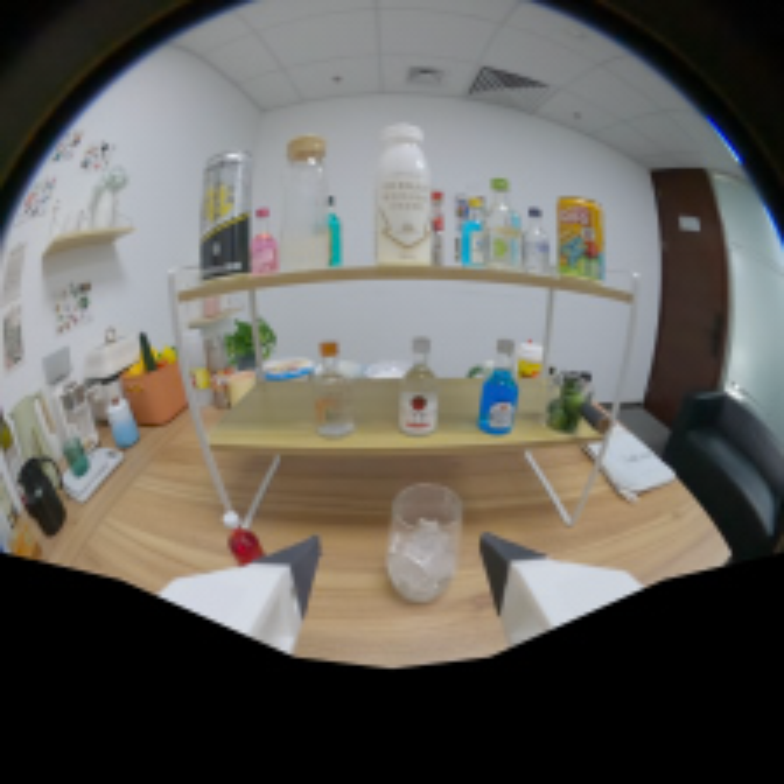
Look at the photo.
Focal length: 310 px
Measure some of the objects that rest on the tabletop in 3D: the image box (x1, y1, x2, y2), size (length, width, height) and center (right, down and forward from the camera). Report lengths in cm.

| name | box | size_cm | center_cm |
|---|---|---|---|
| clear glass with ice | [388, 483, 462, 602] | [6.8, 6.4, 13.4] | [3.2, 16.4, 27.5] |

